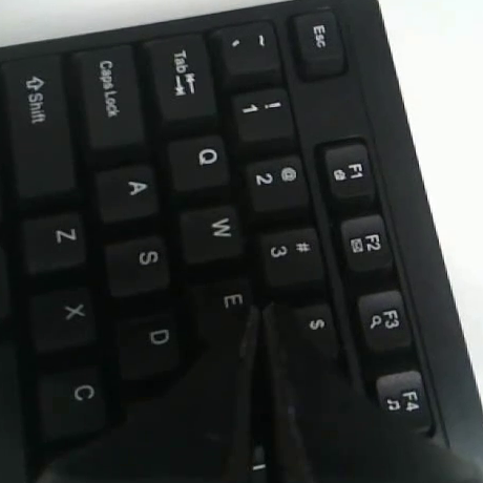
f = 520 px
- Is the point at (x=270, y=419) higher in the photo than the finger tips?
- no
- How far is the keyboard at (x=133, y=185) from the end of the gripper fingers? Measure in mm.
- 55 mm
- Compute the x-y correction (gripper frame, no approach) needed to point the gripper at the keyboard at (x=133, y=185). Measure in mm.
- left 31 mm and up 37 mm
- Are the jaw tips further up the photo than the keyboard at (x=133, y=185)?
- no
